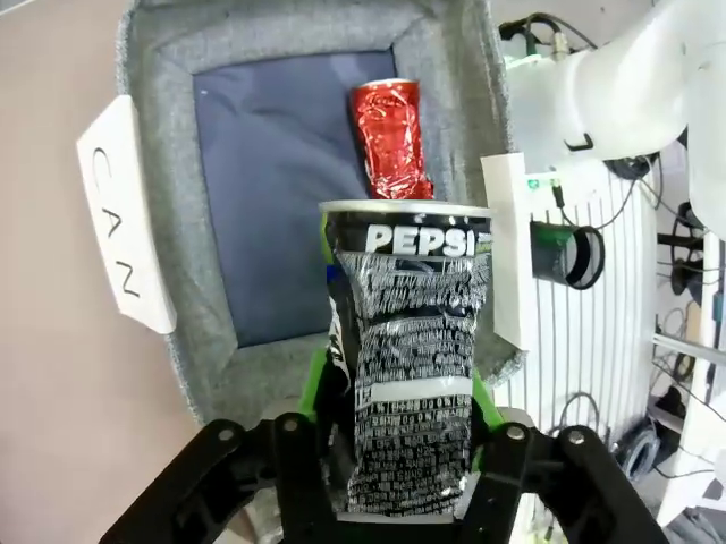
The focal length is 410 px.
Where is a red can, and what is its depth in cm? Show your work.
Position in the image: (387, 102)
Opposite edges: (363, 145), (419, 137)
Span in pixels = √((419 - 363)² + (145 - 137)²) = 57 px
Physical span ≈ 3.9 cm
Distance = focal length · physical span / span in pixels = 410 · 3.9 / 57 = 28.1 cm
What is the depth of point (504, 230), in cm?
25.8
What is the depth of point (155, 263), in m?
0.20
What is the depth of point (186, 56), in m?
0.24
